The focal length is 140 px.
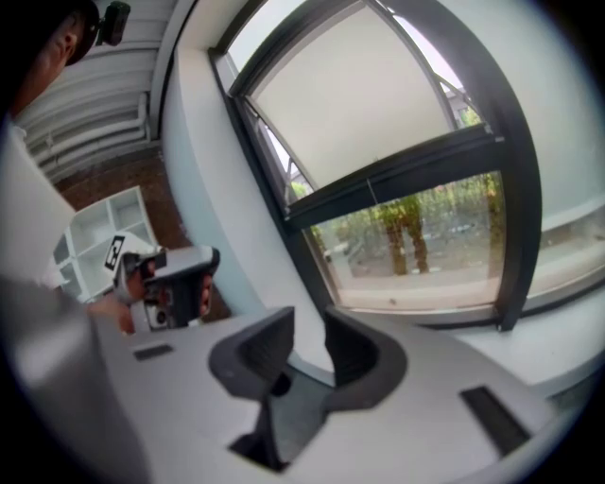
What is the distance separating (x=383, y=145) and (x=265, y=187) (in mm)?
600

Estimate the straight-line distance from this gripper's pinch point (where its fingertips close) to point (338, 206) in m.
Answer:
0.448

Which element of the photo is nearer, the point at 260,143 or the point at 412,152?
the point at 412,152

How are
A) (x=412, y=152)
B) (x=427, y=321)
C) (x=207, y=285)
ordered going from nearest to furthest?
(x=207, y=285) < (x=412, y=152) < (x=427, y=321)

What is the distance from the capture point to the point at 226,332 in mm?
61

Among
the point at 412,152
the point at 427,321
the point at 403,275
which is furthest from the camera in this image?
the point at 403,275

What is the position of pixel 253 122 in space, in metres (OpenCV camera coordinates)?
(-0.281, -0.626, 0.621)

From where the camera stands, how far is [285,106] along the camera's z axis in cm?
59.6

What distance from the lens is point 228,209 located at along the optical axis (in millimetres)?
529

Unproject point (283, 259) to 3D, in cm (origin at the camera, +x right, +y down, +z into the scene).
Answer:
(-11.1, 10.7, 68.7)

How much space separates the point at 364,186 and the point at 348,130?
1.286 ft

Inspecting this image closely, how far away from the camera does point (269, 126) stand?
67.3cm

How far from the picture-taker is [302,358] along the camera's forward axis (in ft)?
2.006

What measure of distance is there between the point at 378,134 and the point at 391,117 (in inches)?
3.92

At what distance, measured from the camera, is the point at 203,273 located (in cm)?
16.5

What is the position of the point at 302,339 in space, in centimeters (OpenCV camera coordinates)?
(-1.4, 53.2, 64.8)

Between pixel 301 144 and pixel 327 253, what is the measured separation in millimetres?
679

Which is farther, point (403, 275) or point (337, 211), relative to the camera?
point (403, 275)

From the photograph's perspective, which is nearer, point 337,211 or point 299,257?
point 337,211

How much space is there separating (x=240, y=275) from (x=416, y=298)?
89.8cm

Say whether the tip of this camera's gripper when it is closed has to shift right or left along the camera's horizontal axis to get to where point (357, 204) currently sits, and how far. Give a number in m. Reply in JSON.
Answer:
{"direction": "right", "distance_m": 0.184}

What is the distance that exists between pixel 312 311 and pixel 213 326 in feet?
2.571

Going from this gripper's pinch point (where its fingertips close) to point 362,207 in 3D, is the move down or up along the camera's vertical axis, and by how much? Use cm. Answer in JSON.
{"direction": "up", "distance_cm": 15.6}

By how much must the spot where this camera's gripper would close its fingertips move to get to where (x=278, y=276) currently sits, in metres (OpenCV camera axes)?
(-0.120, 0.128, 0.535)

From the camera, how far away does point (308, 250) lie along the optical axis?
2.545ft

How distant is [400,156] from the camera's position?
12.70 inches

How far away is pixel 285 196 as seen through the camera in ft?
2.292
